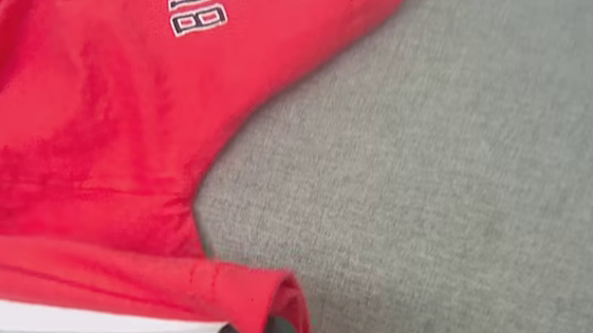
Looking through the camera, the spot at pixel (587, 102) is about 16.3 cm away.
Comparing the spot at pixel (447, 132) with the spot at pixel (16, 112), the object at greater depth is the spot at pixel (16, 112).
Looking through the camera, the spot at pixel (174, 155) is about 19.1 cm away.
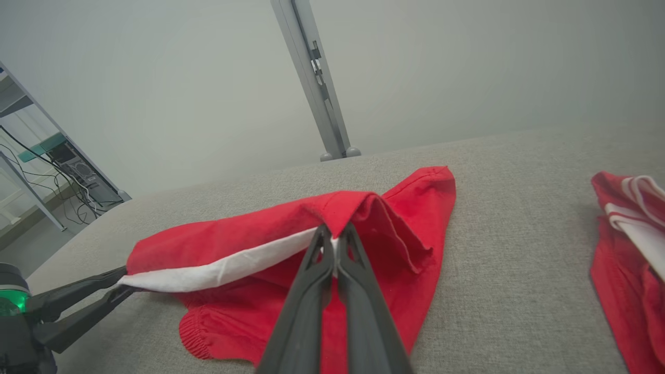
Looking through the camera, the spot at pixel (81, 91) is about 73.0 cm away.
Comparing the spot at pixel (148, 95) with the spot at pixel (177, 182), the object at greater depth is the spot at pixel (177, 182).
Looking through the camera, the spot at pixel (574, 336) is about 13.3 cm away.
